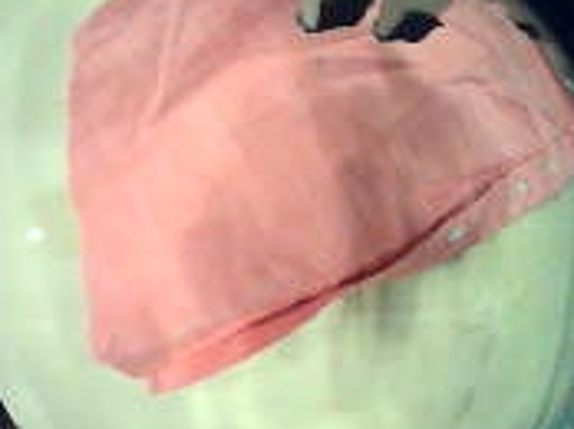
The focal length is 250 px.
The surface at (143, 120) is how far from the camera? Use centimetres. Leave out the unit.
11.6

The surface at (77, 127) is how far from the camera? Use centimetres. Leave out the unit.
11.2

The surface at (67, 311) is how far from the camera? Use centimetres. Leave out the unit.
12.2

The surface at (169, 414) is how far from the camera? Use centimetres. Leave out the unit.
12.9

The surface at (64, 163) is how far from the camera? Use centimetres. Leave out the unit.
12.7

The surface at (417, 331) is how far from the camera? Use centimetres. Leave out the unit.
14.7

